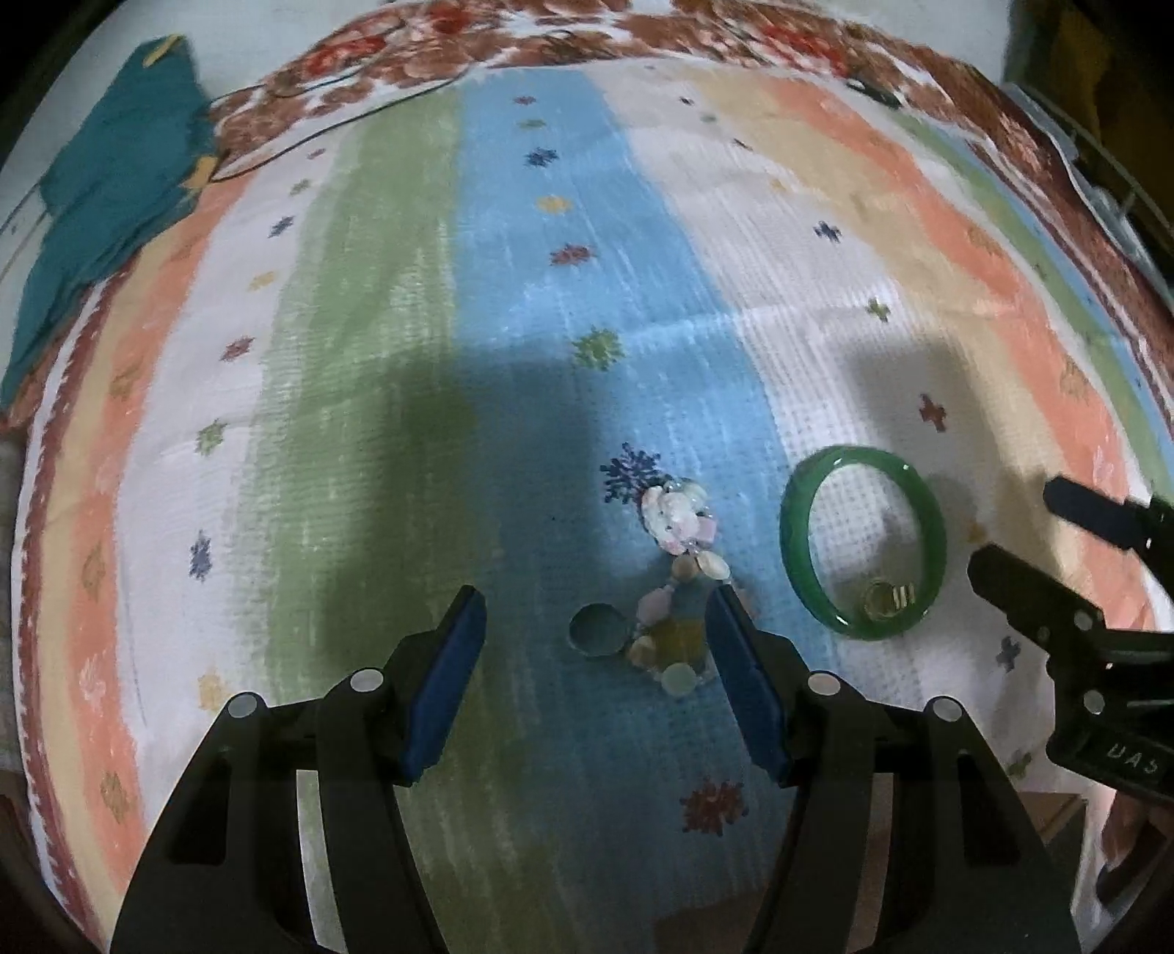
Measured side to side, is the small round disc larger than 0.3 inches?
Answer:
Yes
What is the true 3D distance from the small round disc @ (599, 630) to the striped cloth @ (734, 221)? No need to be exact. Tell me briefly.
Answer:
8 inches
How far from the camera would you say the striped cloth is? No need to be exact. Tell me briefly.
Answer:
I'd say 8 inches.
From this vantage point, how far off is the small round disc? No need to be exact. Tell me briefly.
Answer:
Estimated at 5 inches.
